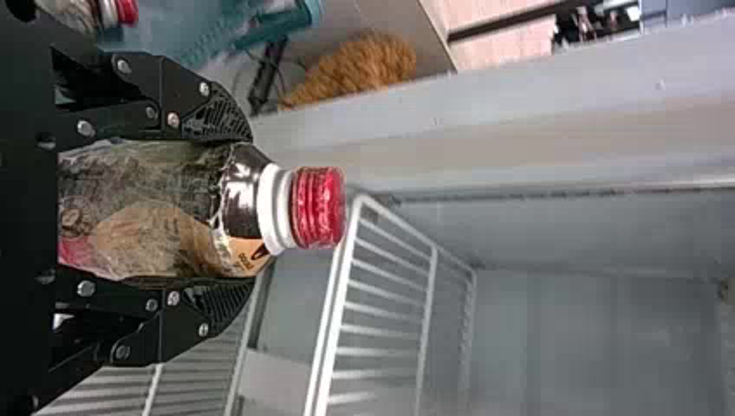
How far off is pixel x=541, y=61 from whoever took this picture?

20.2 cm.

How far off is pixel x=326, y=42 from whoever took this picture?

120.9 cm.

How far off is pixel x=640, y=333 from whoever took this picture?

45.1 cm.

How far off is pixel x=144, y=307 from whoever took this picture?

11.2 cm.

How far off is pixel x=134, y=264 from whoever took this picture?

15.1 cm.

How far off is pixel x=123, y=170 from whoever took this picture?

14.9 cm.

